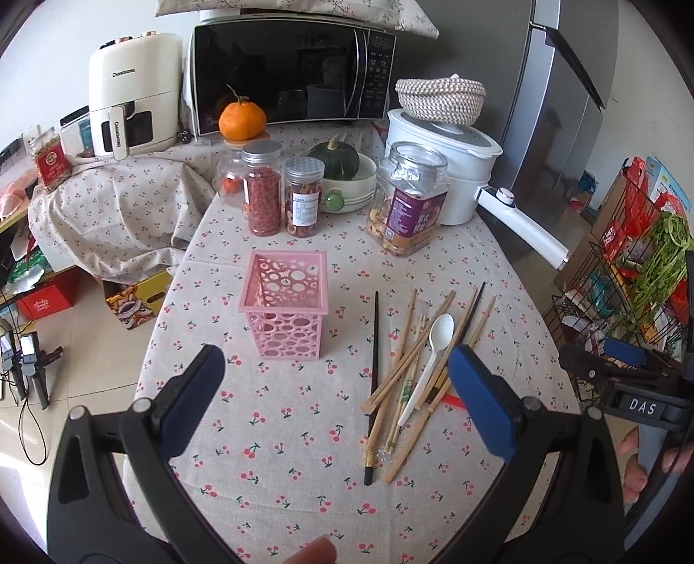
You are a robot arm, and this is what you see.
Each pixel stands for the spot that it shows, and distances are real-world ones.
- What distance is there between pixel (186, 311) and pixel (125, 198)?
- around 349 mm
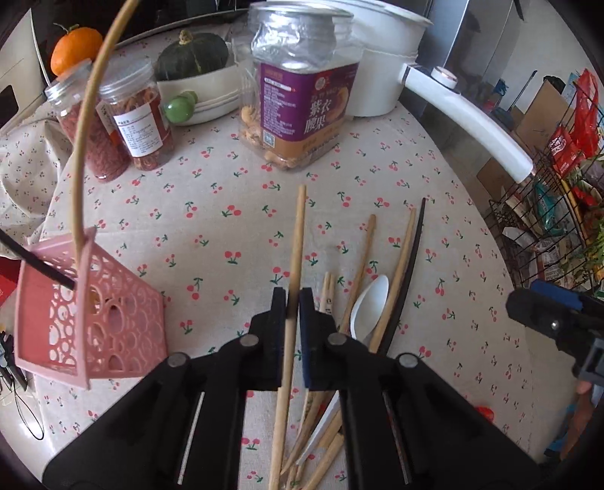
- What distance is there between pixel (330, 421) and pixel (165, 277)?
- around 174 mm
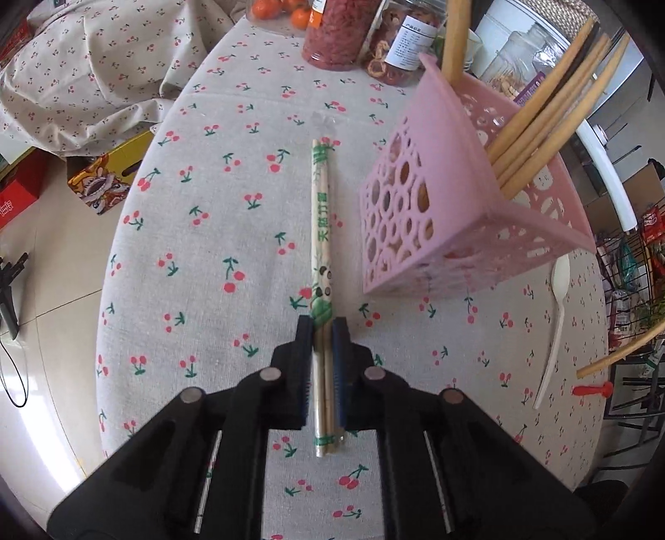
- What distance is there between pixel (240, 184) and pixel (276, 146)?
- around 37 mm
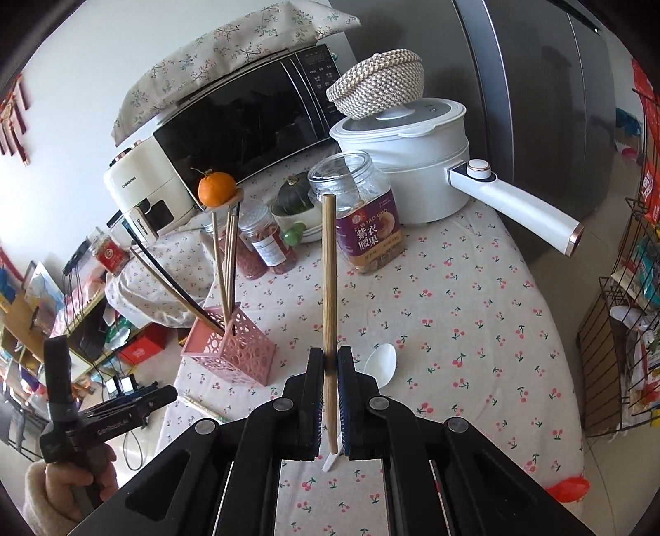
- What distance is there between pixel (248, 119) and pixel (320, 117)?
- around 164 mm
